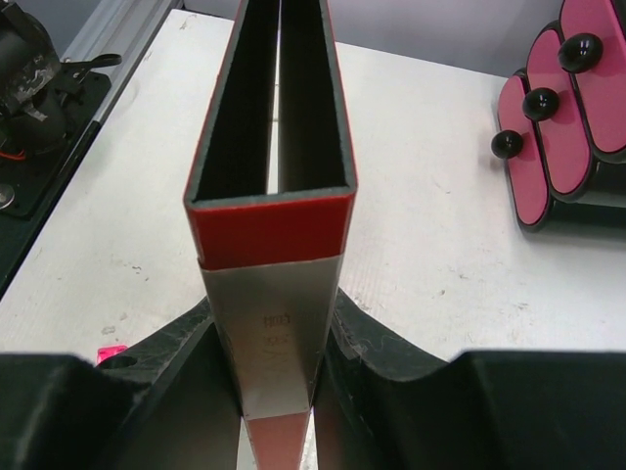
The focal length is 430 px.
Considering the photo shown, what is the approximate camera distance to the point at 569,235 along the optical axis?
0.444 m

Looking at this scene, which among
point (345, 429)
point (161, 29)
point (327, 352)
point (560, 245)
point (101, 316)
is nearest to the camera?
point (345, 429)

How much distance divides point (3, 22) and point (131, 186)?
17.7 cm

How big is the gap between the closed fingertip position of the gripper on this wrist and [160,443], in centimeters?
9.6

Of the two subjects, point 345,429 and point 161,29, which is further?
point 161,29

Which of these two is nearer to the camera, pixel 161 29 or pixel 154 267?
pixel 154 267

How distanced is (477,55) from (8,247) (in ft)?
1.990

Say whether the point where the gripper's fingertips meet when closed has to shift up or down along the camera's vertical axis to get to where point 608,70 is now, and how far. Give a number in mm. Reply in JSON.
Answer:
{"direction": "up", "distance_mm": 145}

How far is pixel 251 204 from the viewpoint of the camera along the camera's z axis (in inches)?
2.06

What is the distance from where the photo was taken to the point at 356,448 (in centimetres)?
6.3

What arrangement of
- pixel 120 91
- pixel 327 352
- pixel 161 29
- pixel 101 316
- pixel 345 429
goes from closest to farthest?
1. pixel 345 429
2. pixel 327 352
3. pixel 101 316
4. pixel 120 91
5. pixel 161 29

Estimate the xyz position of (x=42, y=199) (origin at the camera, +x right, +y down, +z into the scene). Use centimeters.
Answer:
(-28.0, -3.7, 41.9)

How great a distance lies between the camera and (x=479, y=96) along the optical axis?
0.538m

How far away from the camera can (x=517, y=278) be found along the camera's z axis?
0.433 metres

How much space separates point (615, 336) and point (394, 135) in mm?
297

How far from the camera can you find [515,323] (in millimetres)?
412

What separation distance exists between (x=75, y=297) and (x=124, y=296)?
46mm

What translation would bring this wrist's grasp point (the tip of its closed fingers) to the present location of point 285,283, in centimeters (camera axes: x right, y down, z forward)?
(0.8, -1.1, -8.3)

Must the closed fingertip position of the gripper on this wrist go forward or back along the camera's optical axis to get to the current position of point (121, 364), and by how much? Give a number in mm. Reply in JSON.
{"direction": "back", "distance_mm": 77}

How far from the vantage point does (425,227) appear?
0.449 m

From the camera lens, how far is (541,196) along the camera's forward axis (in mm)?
418

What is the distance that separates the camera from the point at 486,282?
428 millimetres

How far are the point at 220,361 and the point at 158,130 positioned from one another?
17.48 inches

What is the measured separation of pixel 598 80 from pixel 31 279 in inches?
20.62

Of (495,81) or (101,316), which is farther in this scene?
(495,81)

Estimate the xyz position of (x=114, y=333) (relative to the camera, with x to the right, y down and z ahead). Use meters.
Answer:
(-0.179, 0.089, 0.371)

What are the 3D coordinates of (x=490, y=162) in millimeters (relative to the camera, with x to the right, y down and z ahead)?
(201, -83, 495)
